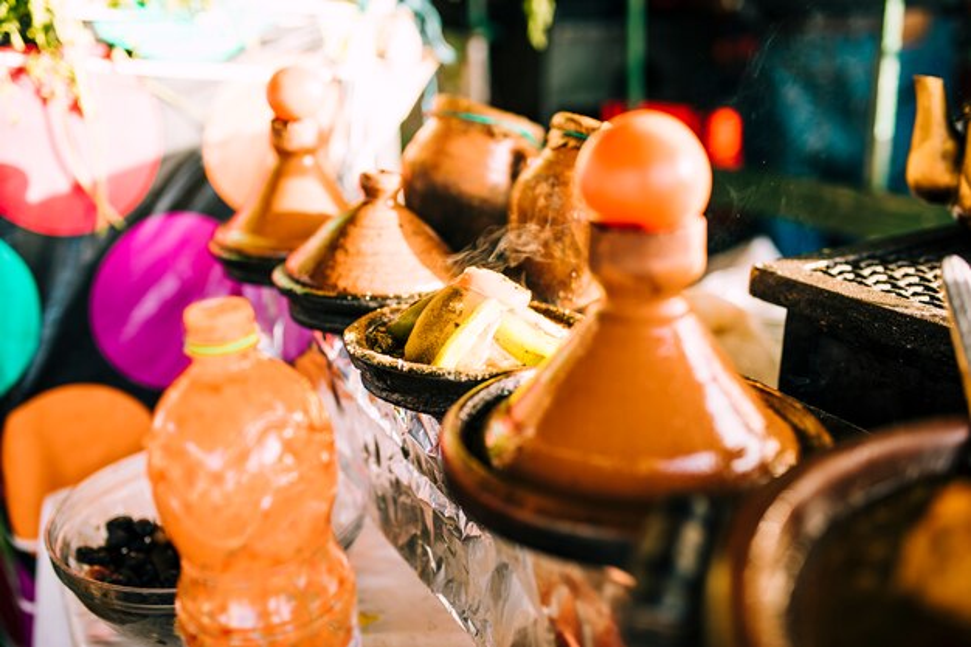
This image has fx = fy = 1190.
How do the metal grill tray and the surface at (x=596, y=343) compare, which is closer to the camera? The surface at (x=596, y=343)
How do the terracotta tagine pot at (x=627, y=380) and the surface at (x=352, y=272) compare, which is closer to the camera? The terracotta tagine pot at (x=627, y=380)
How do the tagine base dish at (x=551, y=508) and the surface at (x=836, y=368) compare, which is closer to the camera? The tagine base dish at (x=551, y=508)
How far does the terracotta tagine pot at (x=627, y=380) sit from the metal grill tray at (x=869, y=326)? 357 mm
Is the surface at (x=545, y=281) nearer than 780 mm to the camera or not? No
